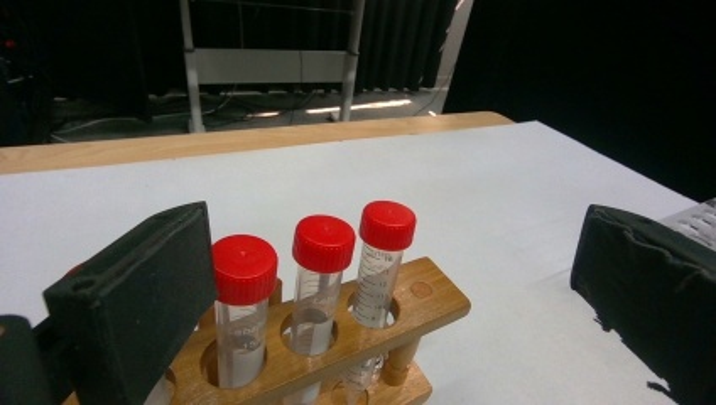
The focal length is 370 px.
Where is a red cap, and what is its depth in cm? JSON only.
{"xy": [245, 255], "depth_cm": 10.9}
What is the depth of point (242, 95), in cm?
214.4
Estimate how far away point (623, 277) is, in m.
0.072
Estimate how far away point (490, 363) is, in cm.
24.3
